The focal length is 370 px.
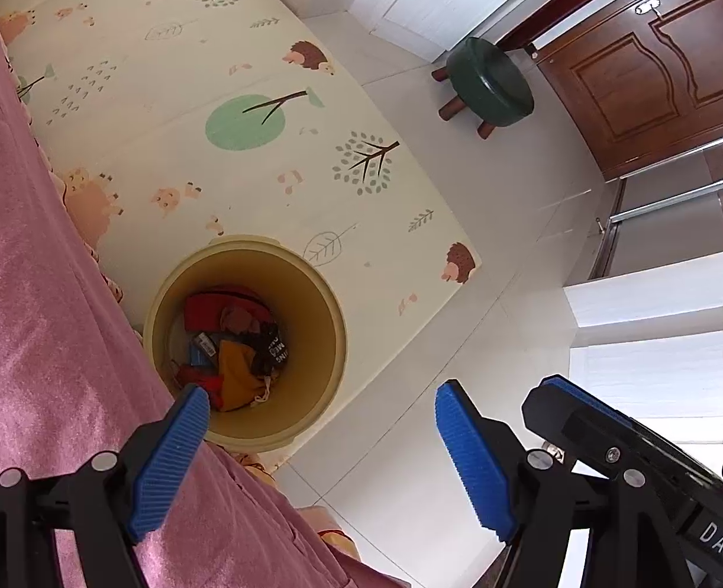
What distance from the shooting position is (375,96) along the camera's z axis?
100.8 cm

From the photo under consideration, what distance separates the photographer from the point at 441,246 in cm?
100.8

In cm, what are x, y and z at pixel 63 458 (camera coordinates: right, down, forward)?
(-17.5, 10.1, 14.7)

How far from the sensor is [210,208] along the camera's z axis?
0.71m

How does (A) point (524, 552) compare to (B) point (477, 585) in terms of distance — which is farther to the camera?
(B) point (477, 585)

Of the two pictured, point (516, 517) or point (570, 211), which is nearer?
point (516, 517)

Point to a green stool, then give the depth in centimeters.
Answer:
(490, 82), 96.2 centimeters

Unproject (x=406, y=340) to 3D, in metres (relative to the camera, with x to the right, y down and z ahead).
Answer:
(0.113, 0.116, 0.905)

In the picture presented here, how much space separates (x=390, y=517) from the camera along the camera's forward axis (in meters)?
0.83

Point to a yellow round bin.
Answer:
[321, 313]

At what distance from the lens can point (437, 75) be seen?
115.9 cm

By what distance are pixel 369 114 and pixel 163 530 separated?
1.05 metres

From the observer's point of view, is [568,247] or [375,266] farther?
[568,247]

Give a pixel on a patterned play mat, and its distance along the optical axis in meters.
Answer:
(215, 94), 0.746 meters

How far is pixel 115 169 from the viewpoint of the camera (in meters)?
0.61

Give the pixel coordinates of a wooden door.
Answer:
[676, 52]

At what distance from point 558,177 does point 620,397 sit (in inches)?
40.64

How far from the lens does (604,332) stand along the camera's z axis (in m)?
1.26

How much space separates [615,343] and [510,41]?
1.67m

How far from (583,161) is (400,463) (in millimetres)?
1931

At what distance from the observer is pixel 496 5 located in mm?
842
